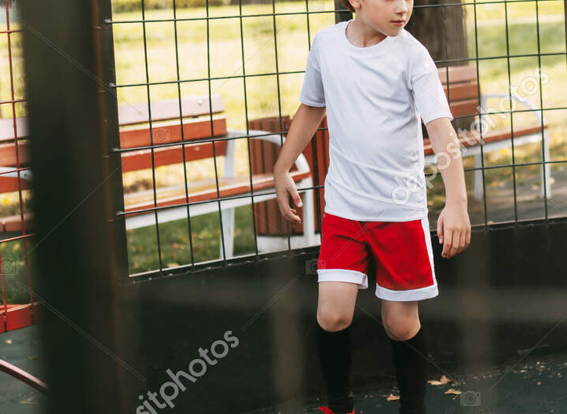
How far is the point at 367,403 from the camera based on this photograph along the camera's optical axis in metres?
11.2

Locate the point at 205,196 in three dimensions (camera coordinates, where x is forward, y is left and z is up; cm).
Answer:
(1125, 35, 5)

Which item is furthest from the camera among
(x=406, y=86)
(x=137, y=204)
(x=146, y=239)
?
(x=146, y=239)

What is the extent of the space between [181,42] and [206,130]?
24.9m

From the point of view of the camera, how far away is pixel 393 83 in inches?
358

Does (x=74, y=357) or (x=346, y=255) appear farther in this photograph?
(x=346, y=255)

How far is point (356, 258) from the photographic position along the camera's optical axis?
9355 millimetres

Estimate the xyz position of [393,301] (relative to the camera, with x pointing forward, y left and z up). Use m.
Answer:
(9.37, -0.42, -0.36)

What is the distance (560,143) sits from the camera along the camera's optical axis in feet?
101

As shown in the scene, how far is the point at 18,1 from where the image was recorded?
206 cm

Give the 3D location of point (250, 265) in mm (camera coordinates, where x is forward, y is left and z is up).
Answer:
(10861, 146, -258)

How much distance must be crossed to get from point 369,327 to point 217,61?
76.0ft

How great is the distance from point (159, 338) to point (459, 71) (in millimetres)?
4619

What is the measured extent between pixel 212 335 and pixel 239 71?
18.9m

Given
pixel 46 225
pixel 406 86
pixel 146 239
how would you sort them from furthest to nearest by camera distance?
pixel 146 239
pixel 406 86
pixel 46 225

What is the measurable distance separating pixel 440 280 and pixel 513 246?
0.46m

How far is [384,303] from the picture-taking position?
9.48 metres

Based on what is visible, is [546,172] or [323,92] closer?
[323,92]

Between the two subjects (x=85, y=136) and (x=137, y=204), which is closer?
(x=85, y=136)

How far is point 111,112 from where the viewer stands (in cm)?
896

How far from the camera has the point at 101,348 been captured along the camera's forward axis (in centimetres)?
218

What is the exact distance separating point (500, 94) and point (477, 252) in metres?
7.63

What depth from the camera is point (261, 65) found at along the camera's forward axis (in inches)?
1055
